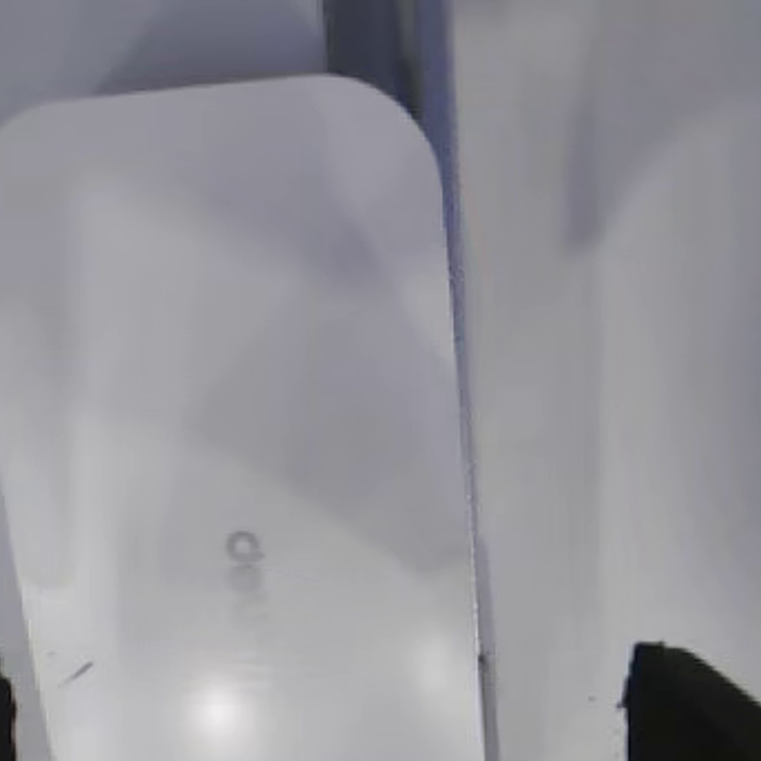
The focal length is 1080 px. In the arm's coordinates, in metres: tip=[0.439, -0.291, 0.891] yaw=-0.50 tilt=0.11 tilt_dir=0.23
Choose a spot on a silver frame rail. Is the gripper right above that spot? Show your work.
Silver frame rail: pixel (379, 40)
Where the gripper would land: (293, 590)
Gap right in the picture ≈ 0.017 m
Gap up in the picture ≈ 0.073 m
Picture right, in the arm's axes = (cos(yaw), sin(yaw)) = (cos(-0.50), sin(-0.50)) = (0.878, -0.479)
Picture up, in the arm's axes = (-sin(yaw), cos(yaw)) = (0.479, 0.878)
Move = gap right × picture right + gap up × picture up = 0.017 × (0.878, -0.479) + 0.073 × (0.479, 0.878) = (0.050, 0.056) m
Target = tip + move = (0.439, -0.291) + (0.050, 0.056) = (0.489, -0.235) m
Length of the move = √(0.050² + 0.056²) = 0.075 m
Lined up (within 0.02 m)? 0.075 ≥ 0.02, so no
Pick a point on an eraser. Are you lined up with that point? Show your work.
Eraser: pixel (233, 518)
Where the gripper would land: (293, 590)
Gap right in the picture ≈ -0.008 m
Gap up in the picture ≈ 0.010 m
Picture right, in the arm's axes = (cos(yaw), sin(yaw)) = (cos(-0.50), sin(-0.50)) = (0.878, -0.479)
Picture up, in the arm's axes = (-sin(yaw), cos(yaw)) = (0.479, 0.878)
Move = gap right × picture right + gap up × picture up = -0.008 × (0.878, -0.479) + 0.010 × (0.479, 0.878) = (-0.002, 0.013) m
Target = tip + move = (0.439, -0.291) + (-0.002, 0.013) = (0.437, -0.278) m
Length of the move = √((-0.002)² + 0.013²) = 0.013 m
Lined up (within 0.02 m)? 0.013 < 0.02, so yes
